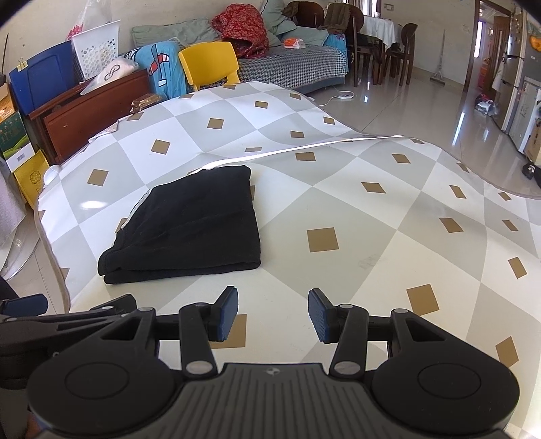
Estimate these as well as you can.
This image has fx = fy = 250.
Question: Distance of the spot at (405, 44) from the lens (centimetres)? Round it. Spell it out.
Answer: one hundred ninety-three centimetres

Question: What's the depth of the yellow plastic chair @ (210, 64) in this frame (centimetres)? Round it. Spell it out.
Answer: eighty-two centimetres

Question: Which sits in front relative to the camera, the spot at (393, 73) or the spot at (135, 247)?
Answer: the spot at (135, 247)

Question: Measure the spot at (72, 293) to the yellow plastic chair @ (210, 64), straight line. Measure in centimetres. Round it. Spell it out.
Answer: ninety-three centimetres

